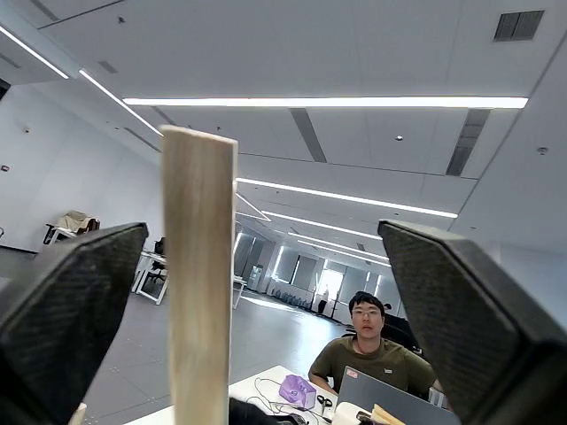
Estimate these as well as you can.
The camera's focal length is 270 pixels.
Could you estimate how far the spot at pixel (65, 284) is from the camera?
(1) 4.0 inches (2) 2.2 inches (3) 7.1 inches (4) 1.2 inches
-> 2
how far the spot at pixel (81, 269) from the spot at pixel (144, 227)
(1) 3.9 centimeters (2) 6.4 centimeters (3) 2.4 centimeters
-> 1
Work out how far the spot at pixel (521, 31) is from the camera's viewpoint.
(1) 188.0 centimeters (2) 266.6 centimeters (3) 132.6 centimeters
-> 3
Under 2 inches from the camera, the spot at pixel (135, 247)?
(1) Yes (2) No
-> 2
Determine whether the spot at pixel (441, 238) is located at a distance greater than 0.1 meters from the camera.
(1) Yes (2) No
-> 2
